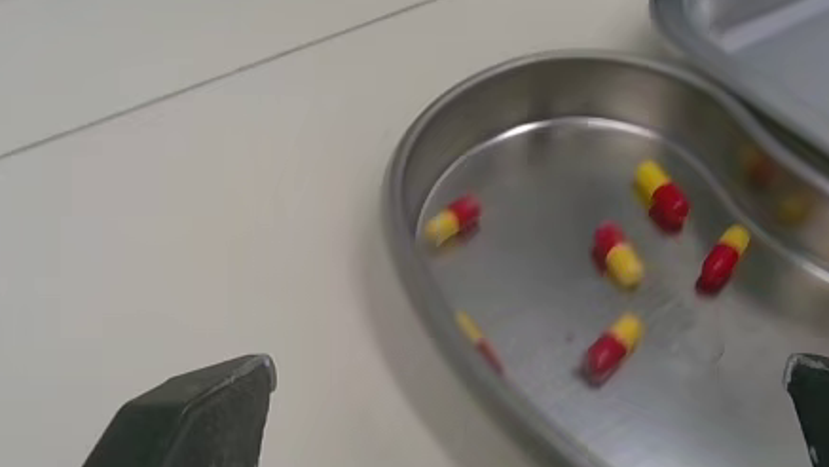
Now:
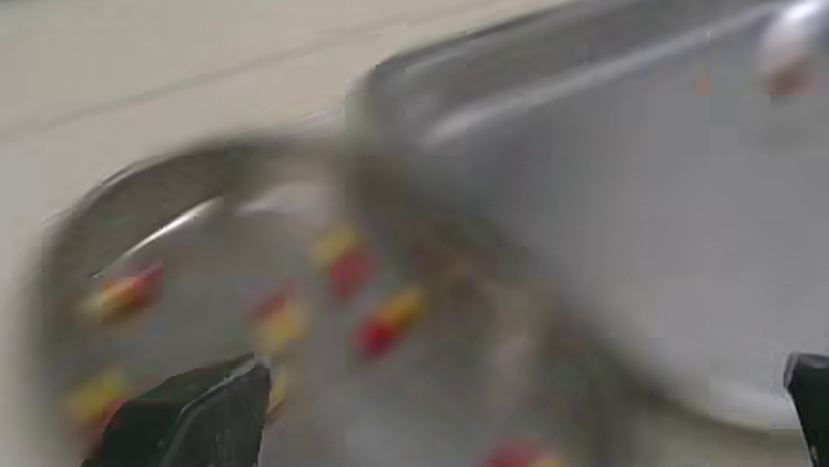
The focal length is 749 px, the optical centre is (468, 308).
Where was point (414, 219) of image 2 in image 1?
[763, 147]
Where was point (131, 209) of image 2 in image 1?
[456, 136]
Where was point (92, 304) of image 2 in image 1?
[435, 235]
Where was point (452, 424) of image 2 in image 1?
hidden
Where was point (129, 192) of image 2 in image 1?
[455, 118]
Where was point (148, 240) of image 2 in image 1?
[467, 167]
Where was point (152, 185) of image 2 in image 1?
[473, 110]
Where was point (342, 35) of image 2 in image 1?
out of view
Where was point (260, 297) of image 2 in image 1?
[595, 228]
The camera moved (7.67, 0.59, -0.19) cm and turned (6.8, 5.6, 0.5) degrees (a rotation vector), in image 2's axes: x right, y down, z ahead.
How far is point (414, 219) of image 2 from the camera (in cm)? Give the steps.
In image 1: (763, 147)
Lens distortion: small
With the camera's turn undone = (763, 147) rotated by (-6.8, -5.6, -0.5) degrees = (676, 240)
Shift in x = 676 - 414 = 262 px
Pixels from centre = 676 - 468 = 208 px
Depth = (focal length × move right - pixels from centre × move ahead) / shift = (749 × 7.67 - 208 × (-0.19)) / 262 = (5744.83 - (-39.52)) / 262 = 5784.35 / 262 = 22.1 cm
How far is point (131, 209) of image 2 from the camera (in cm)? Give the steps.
In image 1: (456, 136)
Lens distortion: small
With the camera's turn undone = (456, 136) rotated by (-6.8, -5.6, -0.5) degrees = (382, 227)
Shift in x = 382 - 131 = 251 px
Pixels from centre = 382 - 468 = -86 px
Depth = (focal length × move right - pixels from centre × move ahead) / shift = (749 × 7.67 - (-86) × (-0.19)) / 251 = (5744.83 - 16.34) / 251 = 5728.49 / 251 = 22.8 cm
